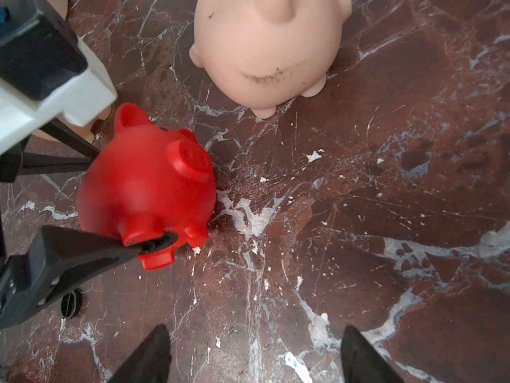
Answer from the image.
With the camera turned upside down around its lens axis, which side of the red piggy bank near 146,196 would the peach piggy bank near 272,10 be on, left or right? Left
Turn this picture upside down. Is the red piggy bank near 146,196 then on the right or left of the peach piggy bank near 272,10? Right
